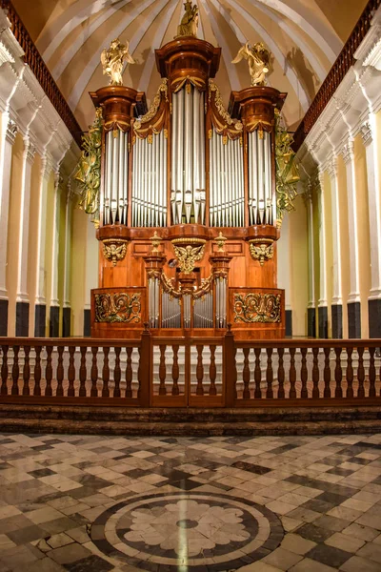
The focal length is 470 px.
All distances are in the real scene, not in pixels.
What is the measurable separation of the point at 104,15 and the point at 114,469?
391 inches

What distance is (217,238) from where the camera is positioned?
7.70 meters

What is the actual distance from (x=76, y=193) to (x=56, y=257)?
220 cm

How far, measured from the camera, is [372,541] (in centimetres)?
222

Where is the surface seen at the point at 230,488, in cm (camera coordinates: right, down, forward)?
(25, 126, 294)

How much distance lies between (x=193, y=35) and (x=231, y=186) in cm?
296

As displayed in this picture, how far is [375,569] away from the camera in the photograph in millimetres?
1978

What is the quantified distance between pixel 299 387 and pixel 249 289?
1.98 meters

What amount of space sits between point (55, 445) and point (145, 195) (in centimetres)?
537

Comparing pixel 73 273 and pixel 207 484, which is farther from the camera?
pixel 73 273

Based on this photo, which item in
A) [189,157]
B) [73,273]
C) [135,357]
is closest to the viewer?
[135,357]

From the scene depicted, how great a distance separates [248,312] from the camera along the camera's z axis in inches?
288

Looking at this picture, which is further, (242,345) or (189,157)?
(189,157)

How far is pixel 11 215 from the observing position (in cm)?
764

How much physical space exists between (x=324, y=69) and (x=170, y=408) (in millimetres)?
7921

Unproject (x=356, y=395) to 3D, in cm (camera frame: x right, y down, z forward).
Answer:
(174, 114, 495)

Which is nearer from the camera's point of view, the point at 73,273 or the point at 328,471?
the point at 328,471

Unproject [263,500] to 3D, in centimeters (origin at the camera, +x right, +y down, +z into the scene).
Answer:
(42, 124, 273)

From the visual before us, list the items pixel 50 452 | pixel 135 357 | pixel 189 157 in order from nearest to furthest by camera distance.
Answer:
pixel 50 452, pixel 135 357, pixel 189 157

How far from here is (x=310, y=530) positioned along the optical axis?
234 cm

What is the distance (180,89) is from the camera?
341 inches

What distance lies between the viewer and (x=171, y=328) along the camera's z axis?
22.7 feet

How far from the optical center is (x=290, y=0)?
9195 millimetres
